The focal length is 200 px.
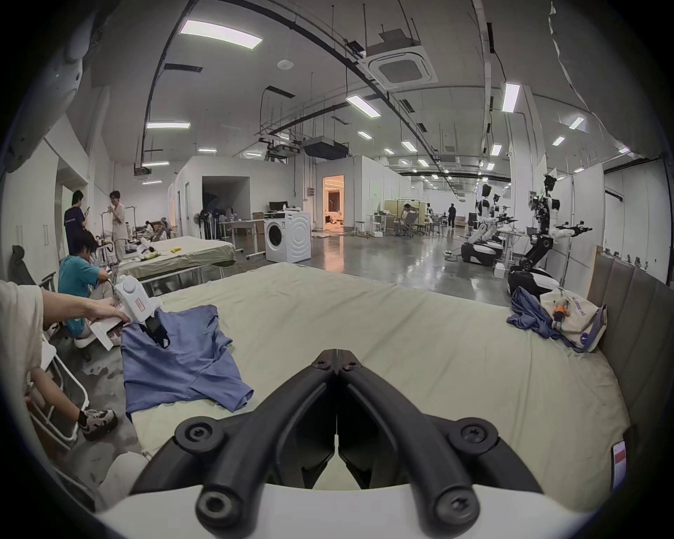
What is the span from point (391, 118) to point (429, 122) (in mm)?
1625

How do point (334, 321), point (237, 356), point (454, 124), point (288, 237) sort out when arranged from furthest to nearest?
point (454, 124) → point (288, 237) → point (334, 321) → point (237, 356)

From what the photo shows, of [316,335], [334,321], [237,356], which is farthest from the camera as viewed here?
[334,321]

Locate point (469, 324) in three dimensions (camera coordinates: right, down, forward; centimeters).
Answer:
(48.9, 20.3, 61.8)

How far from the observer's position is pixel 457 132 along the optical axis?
5315mm

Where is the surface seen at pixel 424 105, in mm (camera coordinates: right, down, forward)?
(3030, -5692, 4917)

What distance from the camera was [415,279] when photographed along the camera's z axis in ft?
8.51

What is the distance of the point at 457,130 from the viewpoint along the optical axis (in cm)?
520.7

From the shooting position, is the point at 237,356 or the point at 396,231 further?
the point at 396,231

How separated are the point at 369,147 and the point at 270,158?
403.3 centimetres

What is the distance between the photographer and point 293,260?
323.1cm

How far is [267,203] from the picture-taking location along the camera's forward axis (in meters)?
7.12

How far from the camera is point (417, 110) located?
17.391 feet

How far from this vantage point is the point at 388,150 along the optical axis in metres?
6.91

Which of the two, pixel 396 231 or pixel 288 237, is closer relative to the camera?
pixel 288 237

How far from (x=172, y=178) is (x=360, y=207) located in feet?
24.93

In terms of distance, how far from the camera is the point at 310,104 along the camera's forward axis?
499.3cm

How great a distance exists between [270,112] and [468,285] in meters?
7.87

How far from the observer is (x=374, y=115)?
3.98m

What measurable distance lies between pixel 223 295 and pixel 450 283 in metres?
2.59

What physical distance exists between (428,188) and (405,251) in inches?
153.54

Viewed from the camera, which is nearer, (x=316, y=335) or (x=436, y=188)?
(x=316, y=335)

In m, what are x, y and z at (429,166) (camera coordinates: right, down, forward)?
(3.636, -4.084, 6.674)
